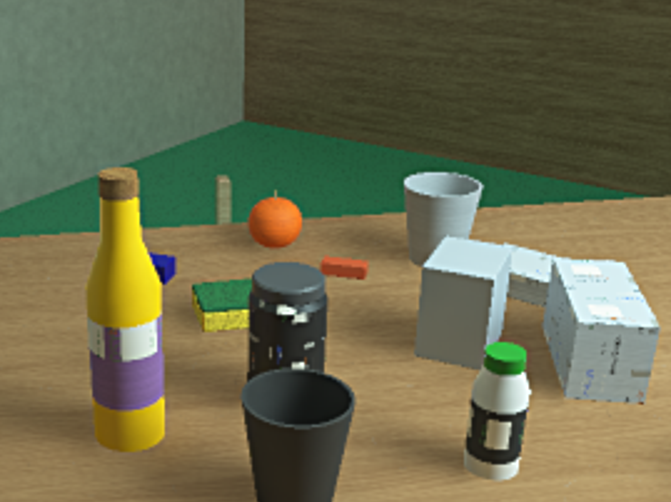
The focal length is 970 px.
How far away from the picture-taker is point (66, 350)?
0.933 m

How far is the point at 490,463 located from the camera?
0.779 meters

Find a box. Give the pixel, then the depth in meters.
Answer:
(599, 330), 0.881 meters

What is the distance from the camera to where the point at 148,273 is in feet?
2.439

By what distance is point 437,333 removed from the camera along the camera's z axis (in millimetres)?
946

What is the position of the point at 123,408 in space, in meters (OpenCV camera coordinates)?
(-0.171, 0.127, 0.766)

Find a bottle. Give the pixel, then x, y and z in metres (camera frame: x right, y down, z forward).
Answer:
[123, 323], at (-0.164, 0.056, 0.737)

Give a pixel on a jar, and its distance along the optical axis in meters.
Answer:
[285, 318], 0.810 meters

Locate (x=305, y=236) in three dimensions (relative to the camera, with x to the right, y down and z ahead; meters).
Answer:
(-0.041, -0.018, 1.241)

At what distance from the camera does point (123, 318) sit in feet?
2.414

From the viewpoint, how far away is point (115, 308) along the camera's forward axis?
73.2 cm

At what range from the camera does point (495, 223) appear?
130.9 centimetres

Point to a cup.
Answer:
[437,211]

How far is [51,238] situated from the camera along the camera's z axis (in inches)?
47.14
